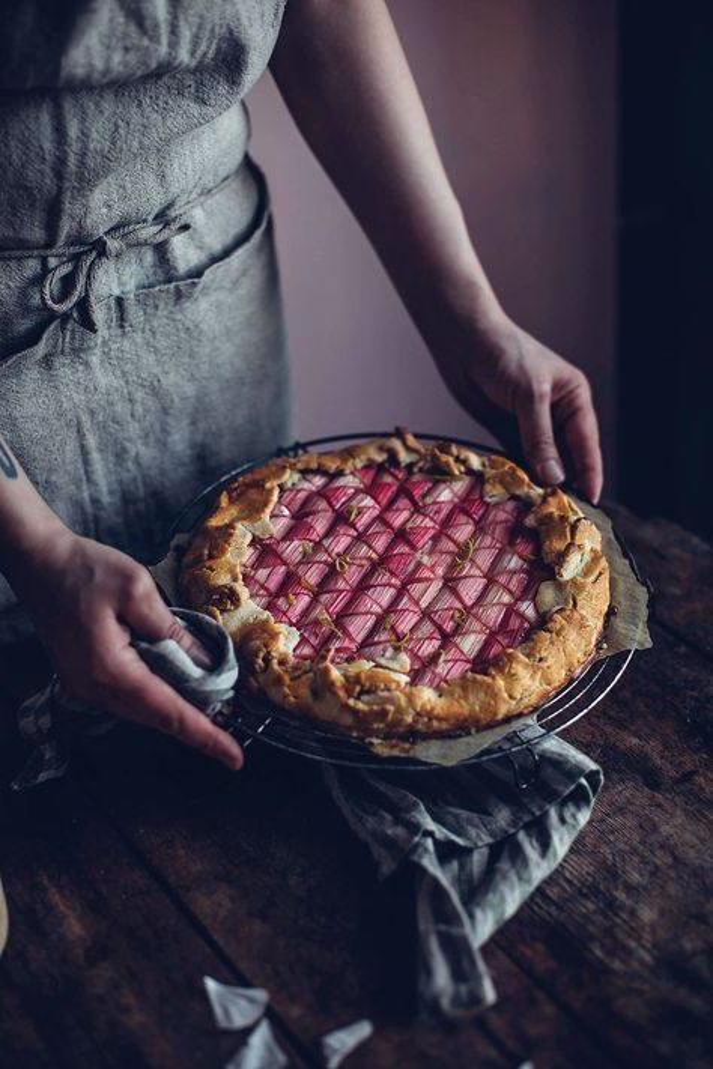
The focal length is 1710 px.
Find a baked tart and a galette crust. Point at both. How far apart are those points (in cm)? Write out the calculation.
Baked tart: at (400, 585), depth ≈ 111.1 cm
Galette crust: at (388, 684), depth ≈ 102.8 cm
Offset across the image ≈ 5.8 cm
Depth offset = 111.1 - 102.8 = 8.3 cm
Total distance = √(offset across the image² + depth offset²) = √(5.8² + 8.3²) = 10.1 cm
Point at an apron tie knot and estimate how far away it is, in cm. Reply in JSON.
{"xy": [95, 262], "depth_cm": 110.0}
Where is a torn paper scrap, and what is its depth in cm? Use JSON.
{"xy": [235, 1005], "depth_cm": 94.2}
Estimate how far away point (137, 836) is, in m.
1.034
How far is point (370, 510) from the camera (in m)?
1.170
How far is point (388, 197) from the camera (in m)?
1.198
